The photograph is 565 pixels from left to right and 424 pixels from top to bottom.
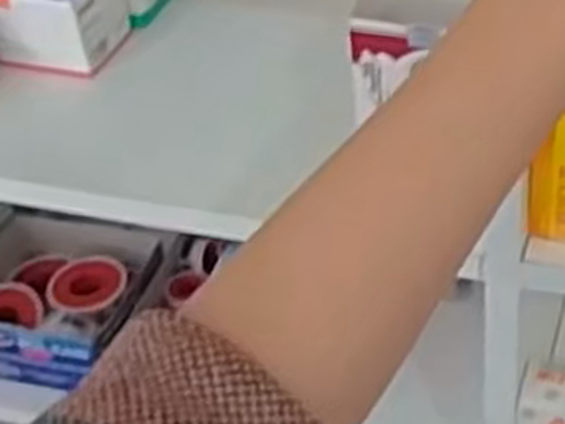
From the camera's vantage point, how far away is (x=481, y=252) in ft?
1.859

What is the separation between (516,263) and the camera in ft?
1.864

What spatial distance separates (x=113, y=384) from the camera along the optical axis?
335 millimetres

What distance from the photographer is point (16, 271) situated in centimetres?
89.5

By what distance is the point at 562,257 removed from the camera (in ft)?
1.853

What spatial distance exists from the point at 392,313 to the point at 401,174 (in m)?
0.044

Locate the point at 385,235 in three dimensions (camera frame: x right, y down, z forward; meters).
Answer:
(0.033, 0.007, 0.350)

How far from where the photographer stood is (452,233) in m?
0.355

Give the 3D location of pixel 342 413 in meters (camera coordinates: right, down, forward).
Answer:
(0.020, 0.063, 0.353)

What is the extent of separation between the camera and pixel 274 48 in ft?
2.620

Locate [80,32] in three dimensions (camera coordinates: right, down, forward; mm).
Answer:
(-123, -112, 710)

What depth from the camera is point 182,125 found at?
29.96 inches

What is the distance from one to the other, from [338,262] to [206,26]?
465mm

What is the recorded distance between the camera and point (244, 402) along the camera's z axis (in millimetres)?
326
